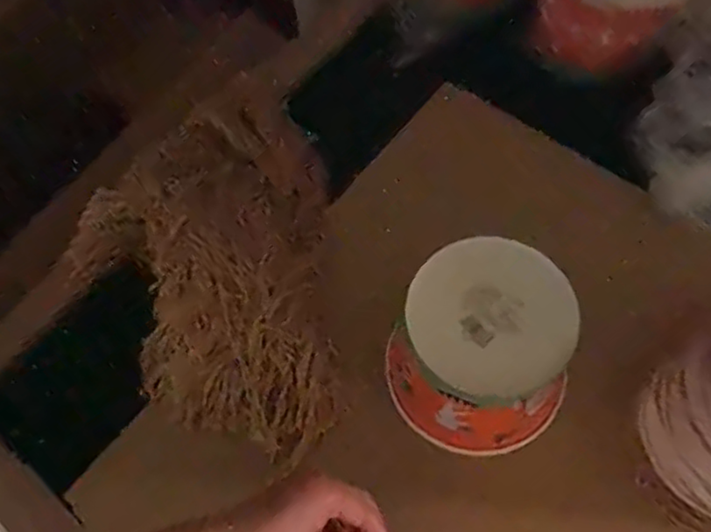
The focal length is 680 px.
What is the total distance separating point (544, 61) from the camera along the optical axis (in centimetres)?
73.3

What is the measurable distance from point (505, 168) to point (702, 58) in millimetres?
219

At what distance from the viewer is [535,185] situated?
75.5 centimetres

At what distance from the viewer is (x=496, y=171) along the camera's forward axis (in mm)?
764

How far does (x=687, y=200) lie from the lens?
69.4 cm

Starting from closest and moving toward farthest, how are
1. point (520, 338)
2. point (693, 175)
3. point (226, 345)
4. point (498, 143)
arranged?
point (520, 338) < point (226, 345) < point (693, 175) < point (498, 143)

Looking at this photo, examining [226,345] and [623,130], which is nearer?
[226,345]

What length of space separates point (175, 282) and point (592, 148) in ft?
1.515

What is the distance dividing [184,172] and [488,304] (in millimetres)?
298

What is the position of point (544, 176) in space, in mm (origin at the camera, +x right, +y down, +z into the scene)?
(210, -100, 753)

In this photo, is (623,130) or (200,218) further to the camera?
(623,130)

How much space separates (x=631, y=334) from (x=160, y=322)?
0.466 m

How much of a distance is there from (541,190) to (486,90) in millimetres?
128

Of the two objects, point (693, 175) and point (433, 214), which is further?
point (433, 214)

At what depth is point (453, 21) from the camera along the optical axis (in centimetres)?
73.8

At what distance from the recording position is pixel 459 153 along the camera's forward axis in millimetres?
769

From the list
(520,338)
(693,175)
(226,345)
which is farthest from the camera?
(693,175)

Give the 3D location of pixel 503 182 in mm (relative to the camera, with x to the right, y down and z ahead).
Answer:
(166, -94, 763)

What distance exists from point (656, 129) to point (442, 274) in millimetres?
338

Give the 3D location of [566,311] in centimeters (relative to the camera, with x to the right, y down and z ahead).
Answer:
(15.7, 3.4, 50.3)

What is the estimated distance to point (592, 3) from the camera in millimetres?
696

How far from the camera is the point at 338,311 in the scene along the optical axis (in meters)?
0.676

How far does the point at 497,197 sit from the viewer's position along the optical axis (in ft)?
2.505
